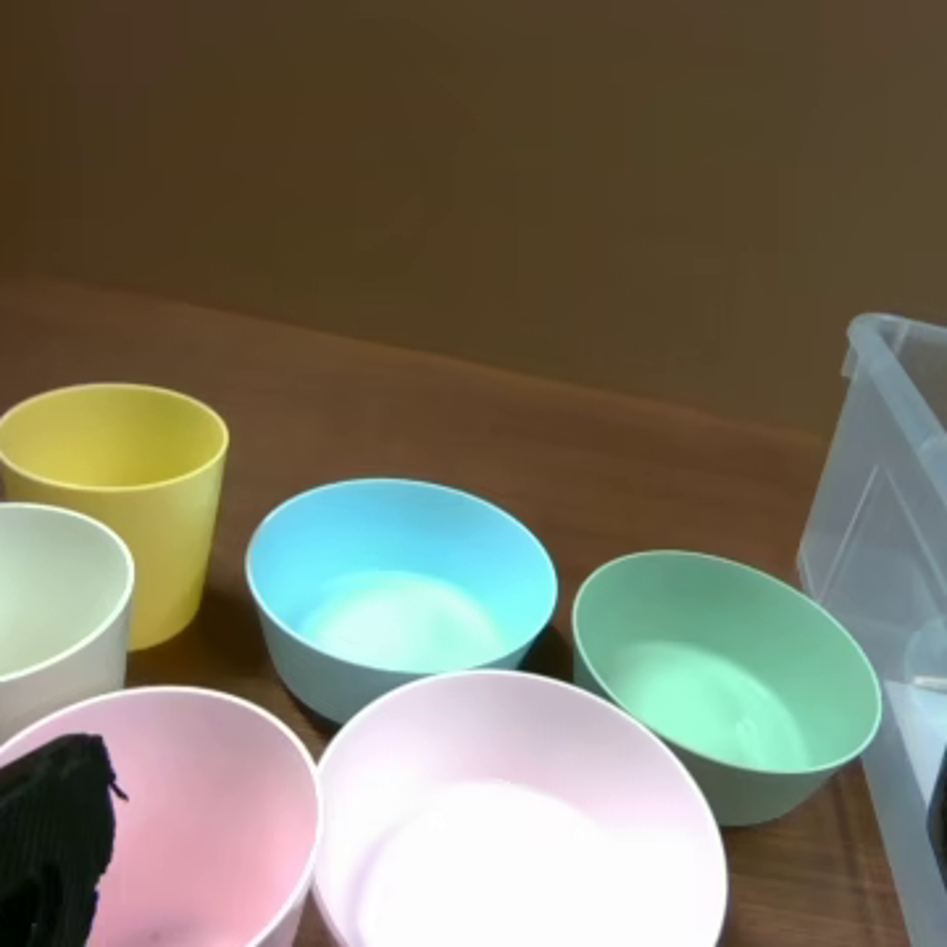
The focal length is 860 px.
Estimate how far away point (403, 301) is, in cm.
60.8
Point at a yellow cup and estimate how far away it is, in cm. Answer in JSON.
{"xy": [109, 448], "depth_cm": 33.4}
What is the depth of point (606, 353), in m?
0.616
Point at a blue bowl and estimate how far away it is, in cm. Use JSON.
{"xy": [401, 577], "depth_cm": 38.8}
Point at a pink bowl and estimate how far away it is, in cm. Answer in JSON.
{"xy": [522, 832], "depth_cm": 28.1}
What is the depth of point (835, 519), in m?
0.410
